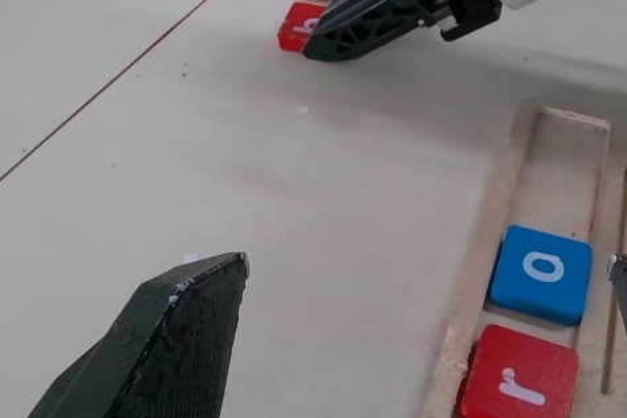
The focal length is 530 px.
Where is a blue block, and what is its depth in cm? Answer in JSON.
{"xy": [543, 269], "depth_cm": 18.5}
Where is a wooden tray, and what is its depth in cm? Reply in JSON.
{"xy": [570, 178], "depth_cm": 21.5}
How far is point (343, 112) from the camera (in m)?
0.237
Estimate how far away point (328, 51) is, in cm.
25.9
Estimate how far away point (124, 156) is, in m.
0.222
